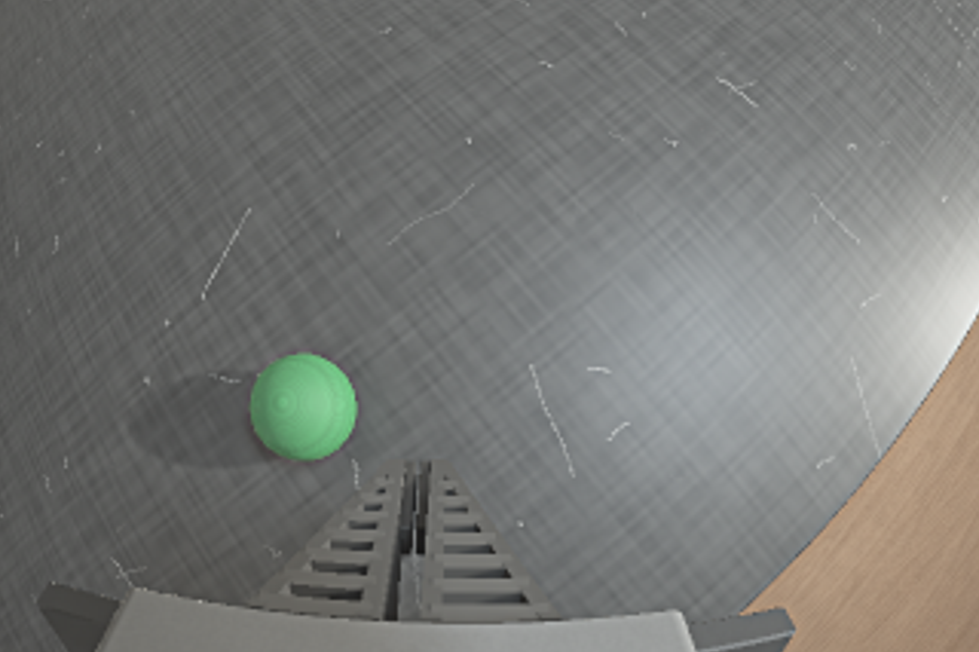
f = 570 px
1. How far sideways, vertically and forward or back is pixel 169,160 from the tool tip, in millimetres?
Left: 151 mm, up: 49 mm, forward: 193 mm
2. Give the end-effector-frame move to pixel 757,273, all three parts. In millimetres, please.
Right: 145 mm, up: 5 mm, forward: 122 mm
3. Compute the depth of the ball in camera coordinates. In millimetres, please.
197 mm
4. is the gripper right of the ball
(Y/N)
Y
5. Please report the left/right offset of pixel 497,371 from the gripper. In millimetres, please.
Right: 26 mm
